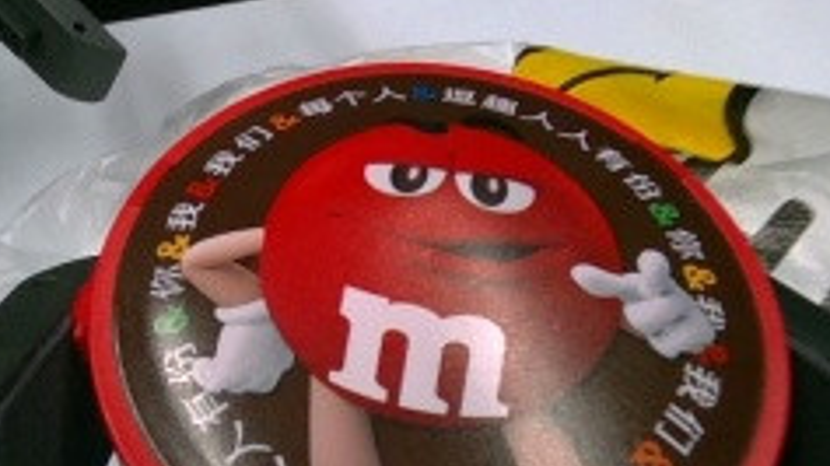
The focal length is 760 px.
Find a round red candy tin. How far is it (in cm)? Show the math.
Location: (432, 341)
Opposite edges: (92, 362), (786, 362)
Size in pixels = 786 - 92 = 694 px
Physical size ≈ 6.6 cm
Distance = focal length × physical size / size in pixels = 760 × 6.6 / 694 = 7.2 cm
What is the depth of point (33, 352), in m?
0.072
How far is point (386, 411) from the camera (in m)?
0.068
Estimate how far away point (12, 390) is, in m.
0.066
